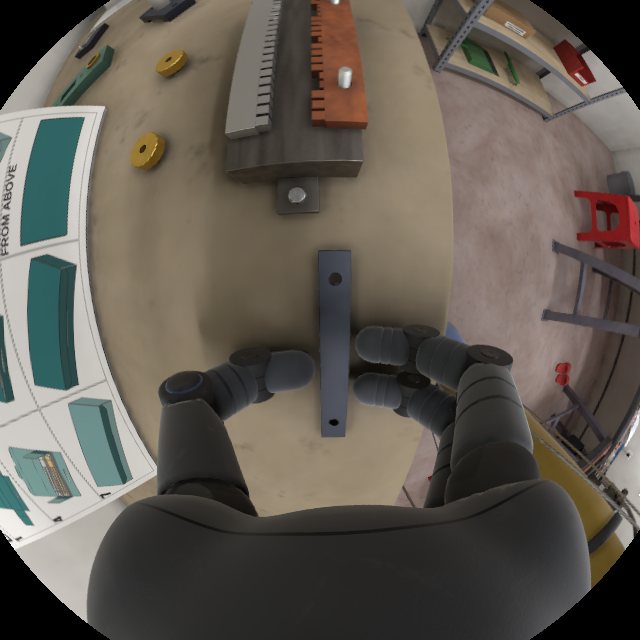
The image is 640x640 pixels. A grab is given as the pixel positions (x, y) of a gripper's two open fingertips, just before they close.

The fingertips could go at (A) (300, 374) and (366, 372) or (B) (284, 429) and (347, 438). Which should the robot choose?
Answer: A

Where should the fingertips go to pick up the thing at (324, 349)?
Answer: [[302, 356], [365, 356]]

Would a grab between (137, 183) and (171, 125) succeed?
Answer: Yes

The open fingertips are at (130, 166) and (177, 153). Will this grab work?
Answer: Yes

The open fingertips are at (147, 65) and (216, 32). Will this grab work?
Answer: No

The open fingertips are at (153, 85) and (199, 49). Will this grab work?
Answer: Yes

